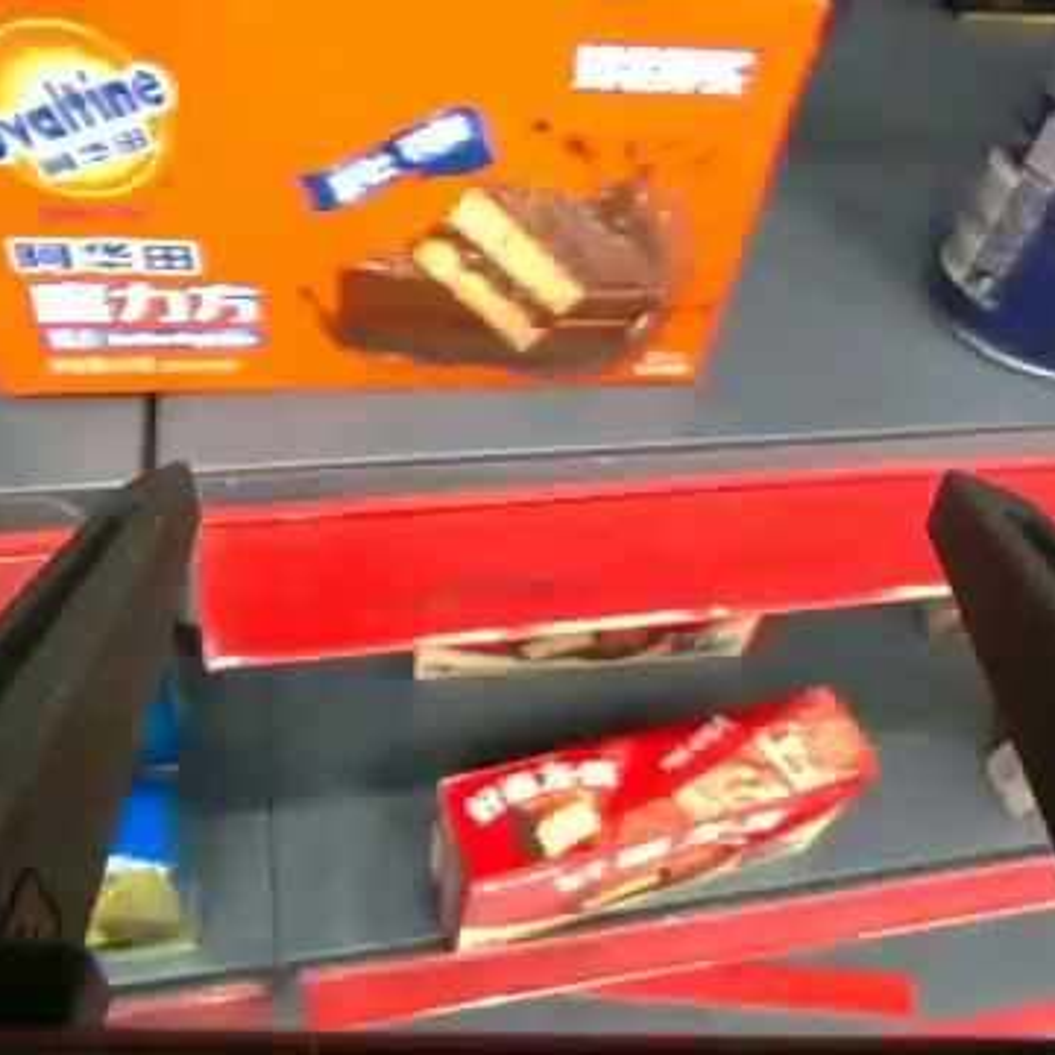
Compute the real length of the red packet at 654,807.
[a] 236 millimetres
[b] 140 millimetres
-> a
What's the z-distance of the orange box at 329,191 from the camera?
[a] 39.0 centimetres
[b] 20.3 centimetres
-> b
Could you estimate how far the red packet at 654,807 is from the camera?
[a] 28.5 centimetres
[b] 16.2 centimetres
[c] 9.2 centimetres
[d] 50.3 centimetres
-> d
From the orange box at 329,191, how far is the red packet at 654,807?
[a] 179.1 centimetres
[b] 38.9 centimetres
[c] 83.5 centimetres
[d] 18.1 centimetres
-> b
